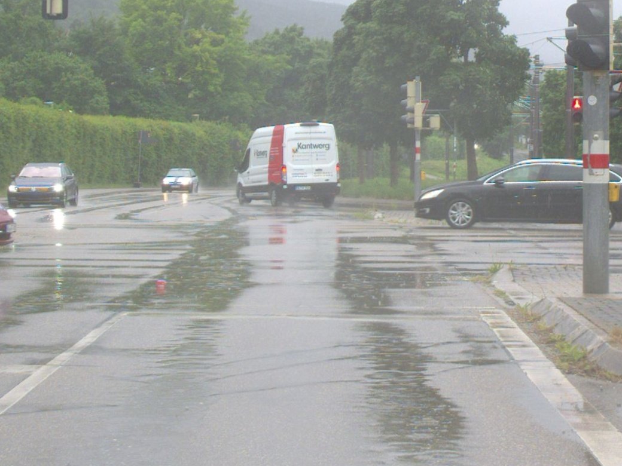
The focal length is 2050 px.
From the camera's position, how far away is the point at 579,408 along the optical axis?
13934 millimetres

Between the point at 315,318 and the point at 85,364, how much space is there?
3604mm

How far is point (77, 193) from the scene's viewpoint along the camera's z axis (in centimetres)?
6637

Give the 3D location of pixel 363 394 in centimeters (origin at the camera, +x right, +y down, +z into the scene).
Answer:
(34, 102, 1304)

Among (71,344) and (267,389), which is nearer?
(267,389)

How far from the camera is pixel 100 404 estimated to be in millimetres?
12378

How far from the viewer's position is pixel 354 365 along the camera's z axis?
14.4 metres

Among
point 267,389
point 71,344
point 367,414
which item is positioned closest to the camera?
point 367,414

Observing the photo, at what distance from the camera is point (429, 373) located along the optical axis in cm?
1390

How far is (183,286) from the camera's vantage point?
22.8 metres

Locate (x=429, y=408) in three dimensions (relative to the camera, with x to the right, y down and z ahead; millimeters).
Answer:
(804, 1187, 13965)

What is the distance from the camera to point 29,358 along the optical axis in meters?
14.8

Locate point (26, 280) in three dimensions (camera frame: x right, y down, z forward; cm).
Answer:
(-321, 54, 2326)

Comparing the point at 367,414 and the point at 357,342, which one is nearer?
the point at 367,414

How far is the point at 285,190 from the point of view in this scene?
2650 inches

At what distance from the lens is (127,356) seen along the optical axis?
14666 mm

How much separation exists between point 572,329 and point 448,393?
282 cm

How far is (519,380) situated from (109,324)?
475 cm

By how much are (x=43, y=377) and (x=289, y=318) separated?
5103 millimetres

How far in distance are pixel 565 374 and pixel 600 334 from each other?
1.32 feet

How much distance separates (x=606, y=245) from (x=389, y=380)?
176 centimetres

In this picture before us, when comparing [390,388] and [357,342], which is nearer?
[390,388]

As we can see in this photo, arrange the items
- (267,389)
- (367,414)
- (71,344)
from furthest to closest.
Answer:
(71,344) → (267,389) → (367,414)
